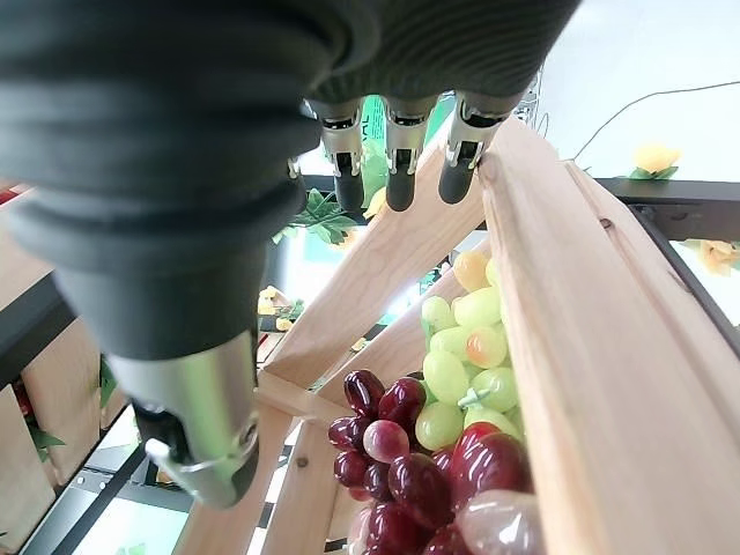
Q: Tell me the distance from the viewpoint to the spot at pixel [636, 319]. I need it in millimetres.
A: Approximately 100 mm.
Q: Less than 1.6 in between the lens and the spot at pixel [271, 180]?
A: no
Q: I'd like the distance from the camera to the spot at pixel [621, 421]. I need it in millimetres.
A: 71 mm or so.
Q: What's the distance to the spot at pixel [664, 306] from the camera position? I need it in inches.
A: Depth: 4.6 in.
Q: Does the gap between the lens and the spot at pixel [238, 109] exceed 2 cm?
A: yes
